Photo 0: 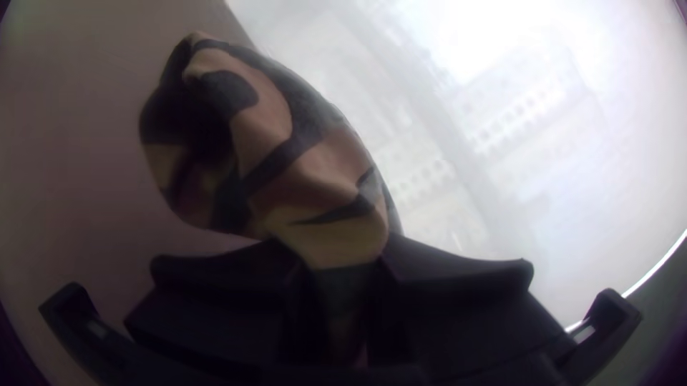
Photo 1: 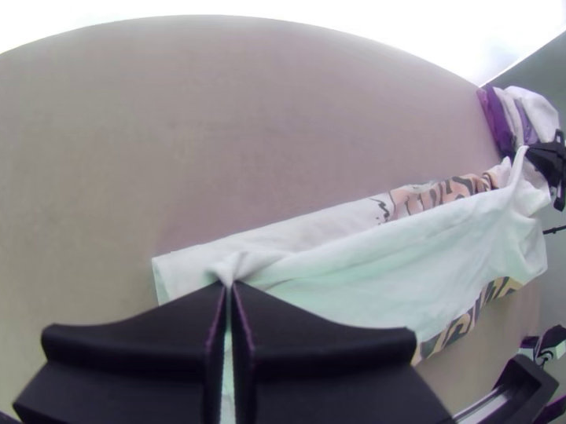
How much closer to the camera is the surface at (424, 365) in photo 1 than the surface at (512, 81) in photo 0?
217 millimetres
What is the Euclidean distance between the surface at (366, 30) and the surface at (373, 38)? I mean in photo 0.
31 millimetres
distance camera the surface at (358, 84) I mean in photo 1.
274 millimetres
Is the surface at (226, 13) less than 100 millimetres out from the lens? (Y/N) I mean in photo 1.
N
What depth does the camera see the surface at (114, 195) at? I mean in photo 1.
151 millimetres
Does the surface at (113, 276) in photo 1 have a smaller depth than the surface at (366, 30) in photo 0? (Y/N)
Y
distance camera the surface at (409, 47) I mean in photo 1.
376 millimetres
